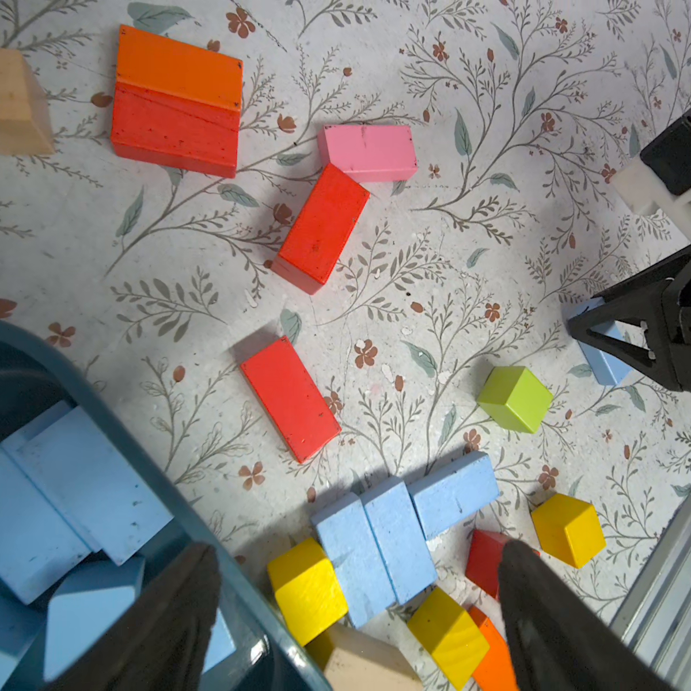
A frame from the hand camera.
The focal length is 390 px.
In a y-up frame laid over the photo, is the y component of the offset vector from the red brick near [289, 398] toward the yellow cube near [308, 589] positive or negative?
negative
Reading this image like a line of Arabic text, which would you reach first, the yellow cube near [308, 589] or the orange block near [179, 67]?
the yellow cube
If a reach ended at the pink brick near [368, 153] instead of the orange block near [179, 67], which way must the arm go to fix it, left or right?
left
